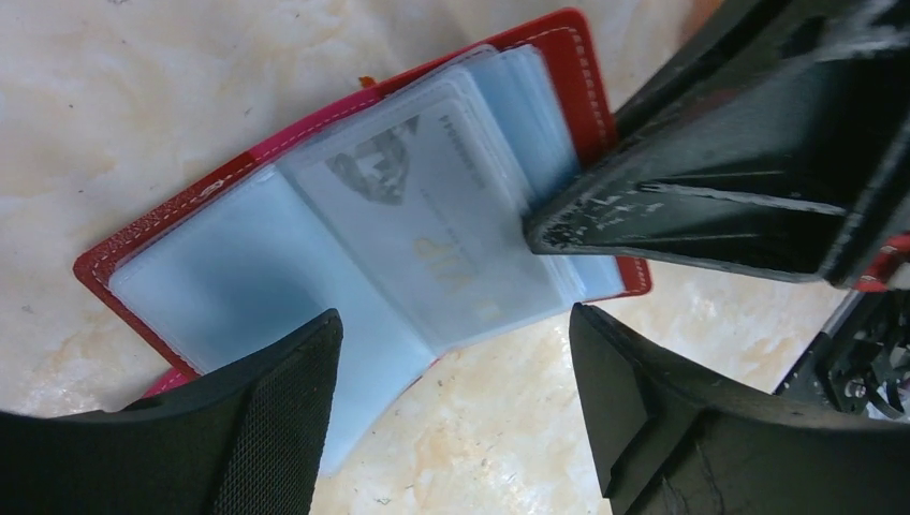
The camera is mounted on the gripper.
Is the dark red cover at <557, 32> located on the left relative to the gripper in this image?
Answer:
No.
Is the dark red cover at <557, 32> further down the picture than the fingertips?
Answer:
No.
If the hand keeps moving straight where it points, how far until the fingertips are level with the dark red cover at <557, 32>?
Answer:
Still 1.3 in.
